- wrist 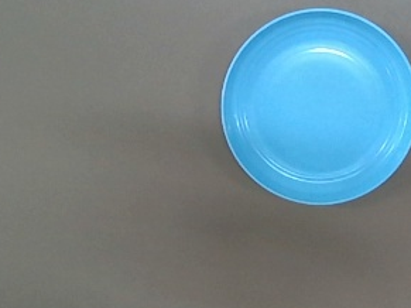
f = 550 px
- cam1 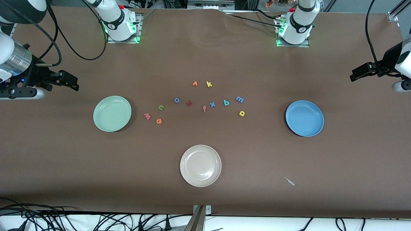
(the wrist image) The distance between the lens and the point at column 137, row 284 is 64 centimetres.
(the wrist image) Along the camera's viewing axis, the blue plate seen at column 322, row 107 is 55 centimetres out.
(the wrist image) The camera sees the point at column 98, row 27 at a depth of 58 centimetres.
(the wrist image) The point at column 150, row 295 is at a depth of 64 centimetres.
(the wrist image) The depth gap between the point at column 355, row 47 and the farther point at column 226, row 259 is 9 centimetres.
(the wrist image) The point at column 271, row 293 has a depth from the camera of 61 centimetres.
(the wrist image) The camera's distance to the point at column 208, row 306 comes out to 63 centimetres.
